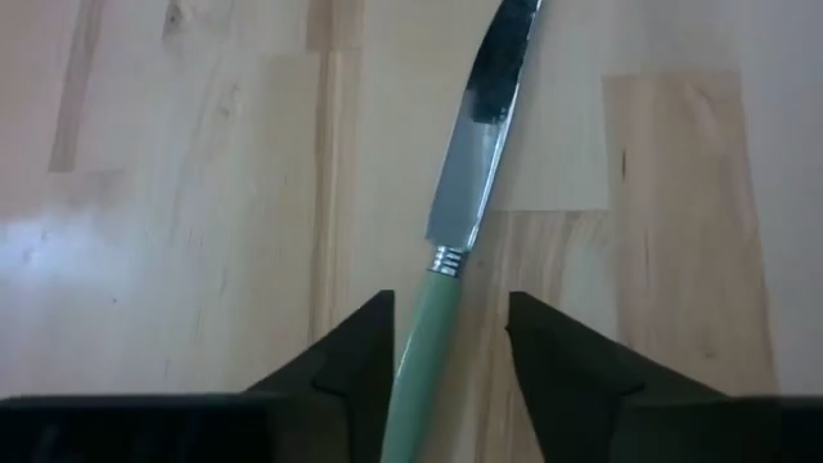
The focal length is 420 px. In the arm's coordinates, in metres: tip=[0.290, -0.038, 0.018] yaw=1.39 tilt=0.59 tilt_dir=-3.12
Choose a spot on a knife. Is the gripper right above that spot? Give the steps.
Knife: pixel (490, 95)
Going straight down, the gripper lands at: (457, 312)
Offset right in the image ≈ 0.013 m
Offset up in the image ≈ 0.075 m
Image right, in the arm's axes = (cos(yaw), sin(yaw)) = (cos(1.39), sin(1.39)) = (0.180, 0.984)
Image up, in the arm's axes = (-sin(yaw), cos(yaw)) = (-0.984, 0.180)
Move = offset right · image right + offset up · image up = 0.013 · (0.180, 0.984) + 0.075 · (-0.984, 0.180) = (-0.071, 0.026) m
Goal = tip + move = (0.290, -0.038) + (-0.071, 0.026) = (0.219, -0.012) m
Distance to move = √((-0.071)² + 0.026²) = 0.076 m
Lined up (within 0.02 m)? 0.076 ≥ 0.02, so no
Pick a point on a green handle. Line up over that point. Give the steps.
Green handle: pixel (416, 380)
Going straight down, the gripper lands at: (457, 312)
Offset right in the image ≈ -0.013 m
Offset up in the image ≈ -0.021 m
Image right, in the arm's axes = (cos(yaw), sin(yaw)) = (cos(1.39), sin(1.39)) = (0.180, 0.984)
Image up, in the arm's axes = (-sin(yaw), cos(yaw)) = (-0.984, 0.180)
Move = offset right · image right + offset up · image up = -0.013 · (0.180, 0.984) + (-0.021) · (-0.984, 0.180) = (0.018, -0.017) m
Goal = tip + move = (0.290, -0.038) + (0.018, -0.017) = (0.308, -0.055) m
Distance to move = √(0.018² + (-0.017)²) = 0.025 m
Lined up already (within 0.02 m)? 0.025 ≥ 0.02, so no
